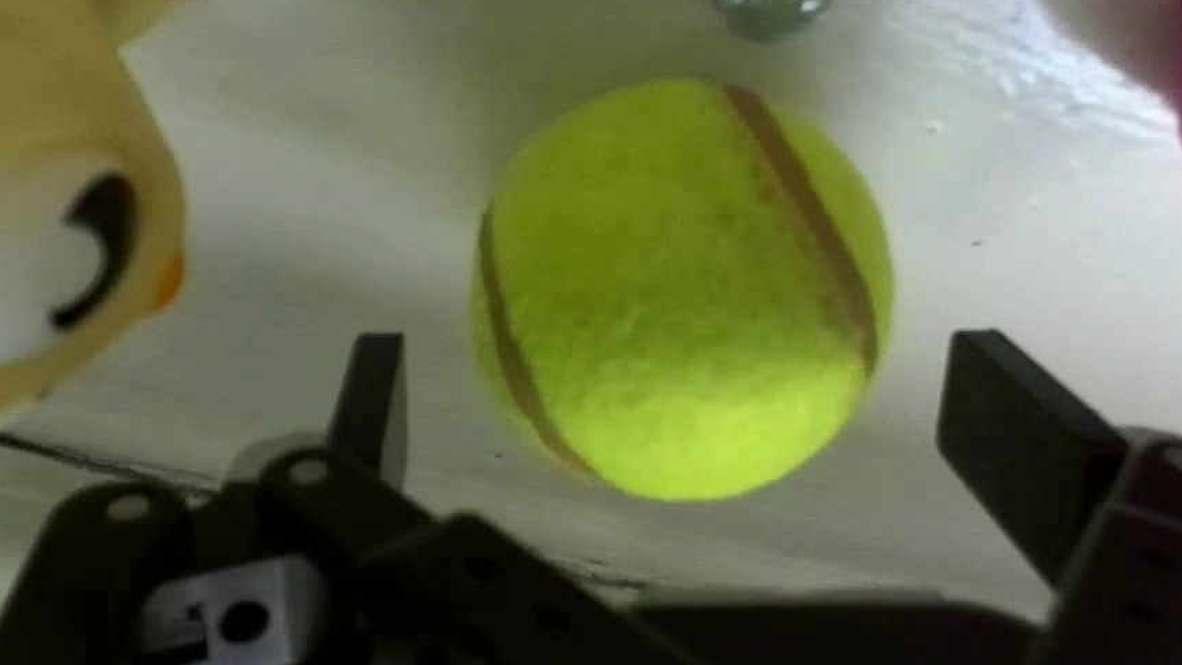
Judging by the image, how wide do you think the tennis ball seen at <683, 282> is in cm? Number only.
Answer:
5.6
Estimate the distance between the camera and the tennis ball seen at <683, 282>. Report lengths in cm. Number only.
Answer:
12.7
